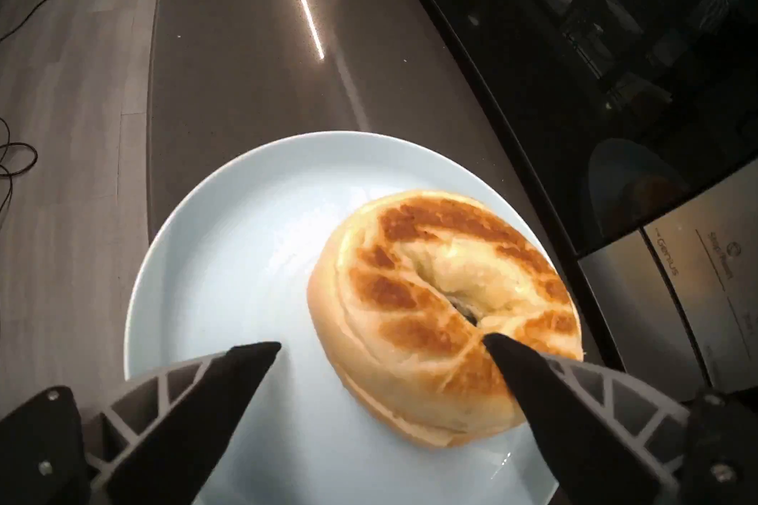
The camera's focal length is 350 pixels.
What depth would a depth sensor at the camera report for the bagel at pixel (445, 315), in centimeters? Digits only.
11.6

What depth would a depth sensor at the camera report for the counter at pixel (304, 1), in centimeters? Digits only.
23.0

Is the bagel at pixel (445, 315) more than 3cm wide, edge to edge?
Yep.

